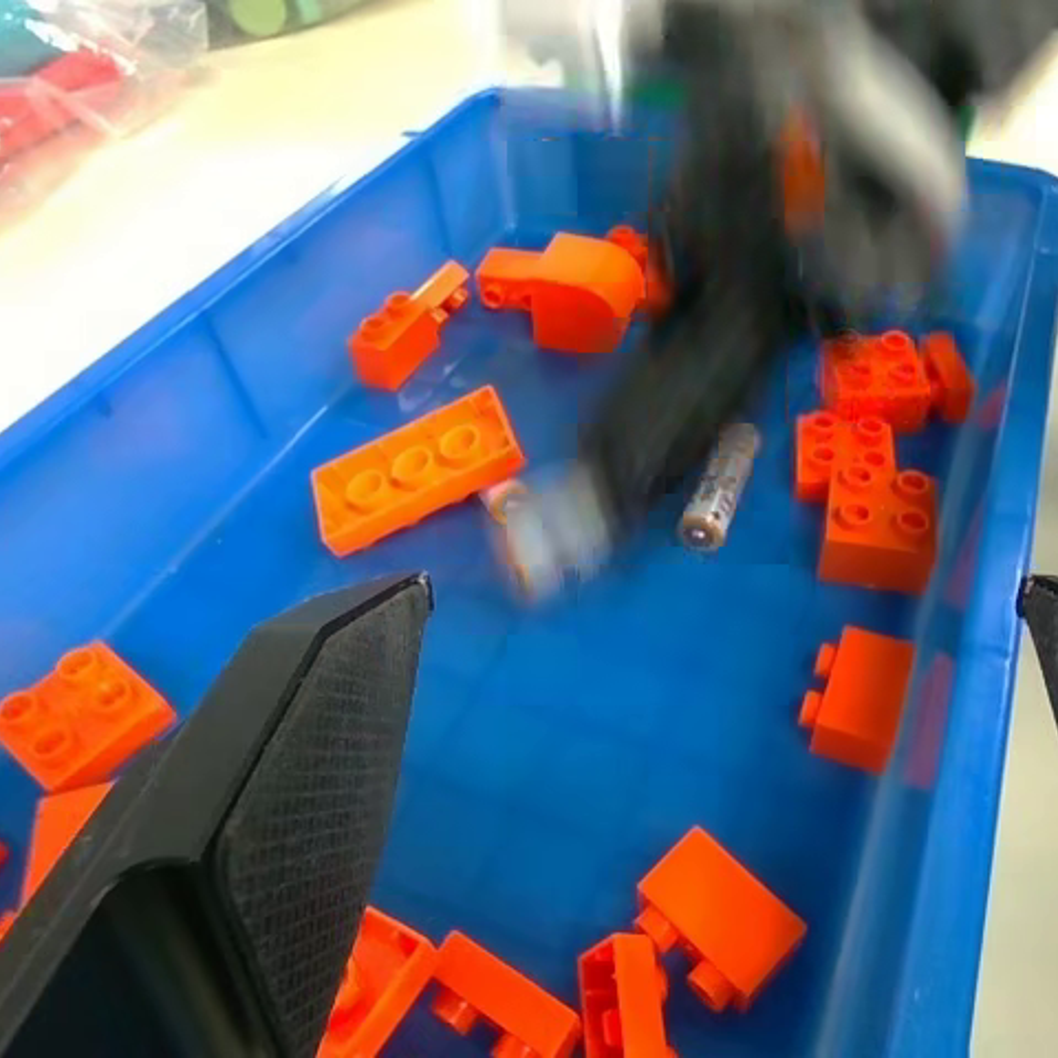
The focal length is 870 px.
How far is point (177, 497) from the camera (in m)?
0.252
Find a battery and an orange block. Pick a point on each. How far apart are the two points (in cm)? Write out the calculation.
Battery: pixel (708, 516), depth ≈ 23.9 cm
Orange block: pixel (459, 450), depth ≈ 25.6 cm
Difference across the image ≈ 7.5 cm
Depth difference = 25.6 - 23.9 = 1.7 cm
Distance = sqrt(difference across the image^2 + depth difference^2) = sqrt(7.5^2 + 1.7^2) = 7.7 cm
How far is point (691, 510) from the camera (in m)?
0.242
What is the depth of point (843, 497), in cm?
23.7
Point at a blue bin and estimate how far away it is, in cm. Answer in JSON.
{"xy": [607, 721], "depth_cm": 21.9}
